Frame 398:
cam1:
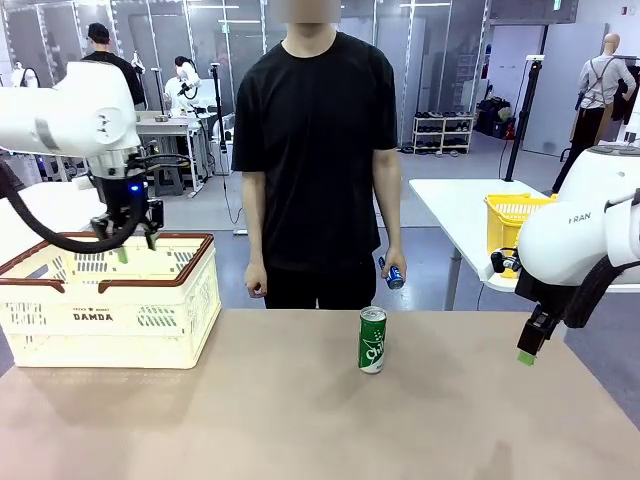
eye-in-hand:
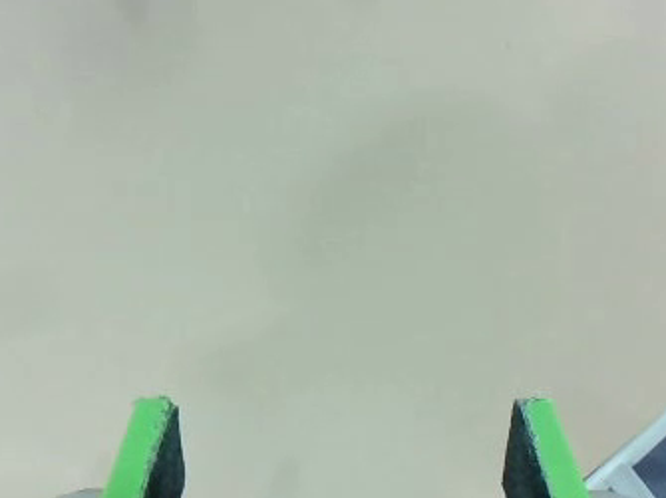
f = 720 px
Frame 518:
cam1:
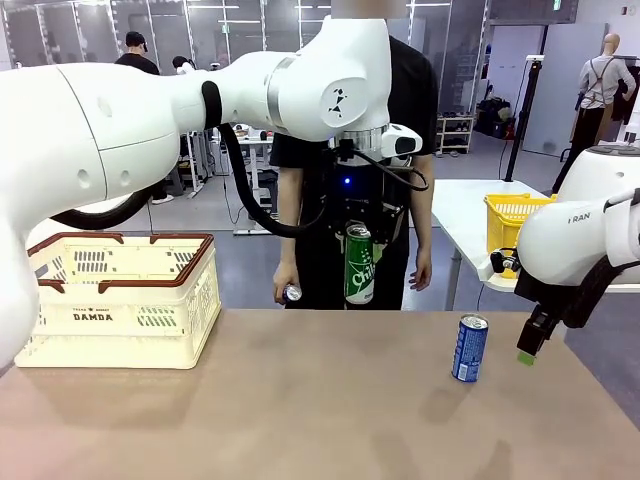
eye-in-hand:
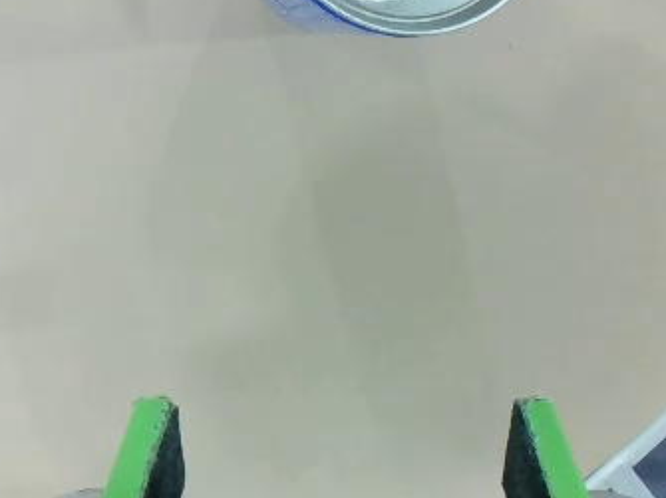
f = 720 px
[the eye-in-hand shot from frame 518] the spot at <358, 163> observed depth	26cm
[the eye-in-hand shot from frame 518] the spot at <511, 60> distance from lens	26cm
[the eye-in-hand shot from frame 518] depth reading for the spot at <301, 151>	26cm
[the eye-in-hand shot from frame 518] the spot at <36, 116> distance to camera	24cm
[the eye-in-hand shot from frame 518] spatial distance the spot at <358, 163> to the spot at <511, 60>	7cm
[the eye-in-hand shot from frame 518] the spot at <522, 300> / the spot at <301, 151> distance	11cm
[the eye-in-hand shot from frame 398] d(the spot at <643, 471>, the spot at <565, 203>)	136cm
